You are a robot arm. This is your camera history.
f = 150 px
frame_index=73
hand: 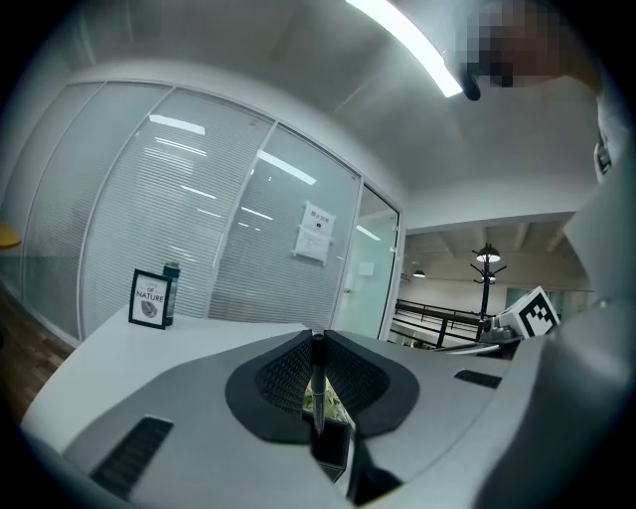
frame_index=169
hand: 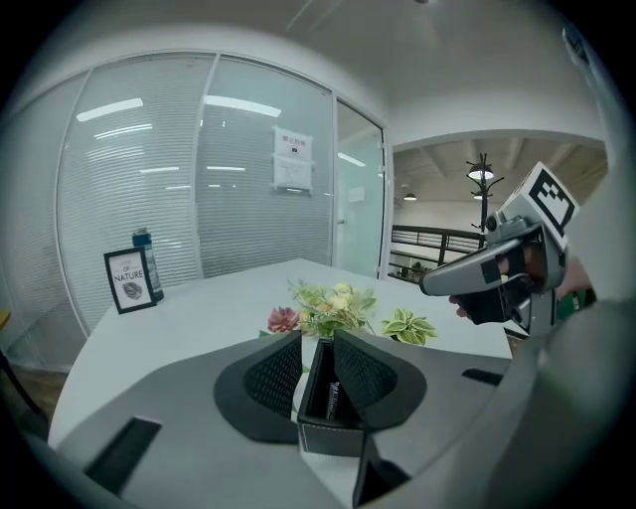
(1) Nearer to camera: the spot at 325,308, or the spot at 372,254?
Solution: The spot at 325,308.
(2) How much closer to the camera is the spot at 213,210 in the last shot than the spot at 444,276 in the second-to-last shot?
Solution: 3.67 m.
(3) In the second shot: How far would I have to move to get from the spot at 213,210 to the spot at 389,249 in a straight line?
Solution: Approx. 2.06 m.
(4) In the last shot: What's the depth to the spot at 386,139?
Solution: Approx. 1.62 m.
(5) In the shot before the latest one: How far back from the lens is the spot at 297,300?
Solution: Approx. 1.22 m.
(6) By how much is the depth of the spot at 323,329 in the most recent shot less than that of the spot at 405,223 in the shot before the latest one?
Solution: 1.82 m.
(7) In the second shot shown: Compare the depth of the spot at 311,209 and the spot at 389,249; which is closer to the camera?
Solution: The spot at 311,209.
